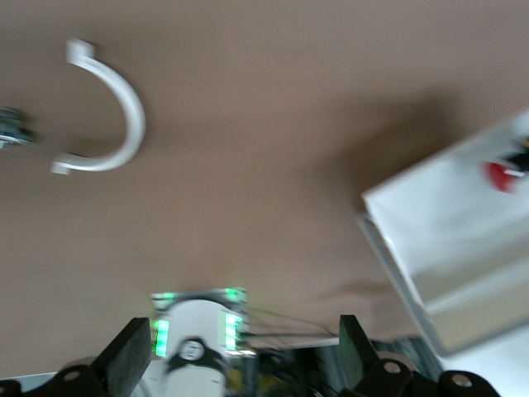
Q1. How far is the drawer at (x=446, y=223) in front of your fingers, counting only the gripper's forward direction, in mm? Tell me briefly.
A1. Roughly 303 mm.

Q2. In the end effector frame, what up/down move lines me up with the drawer at (x=446, y=223), in mm? Tell me briefly.
A2. Estimate: 4 mm up.

